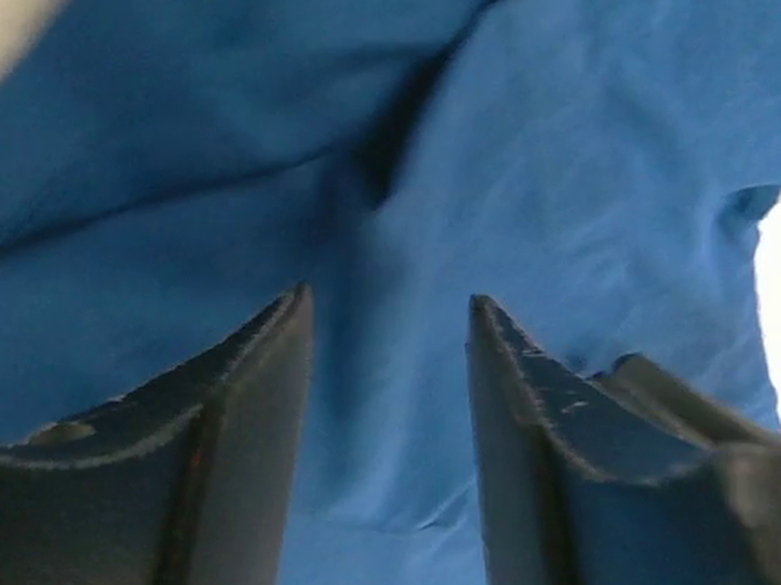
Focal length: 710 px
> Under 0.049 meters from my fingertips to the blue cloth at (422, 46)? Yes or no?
no
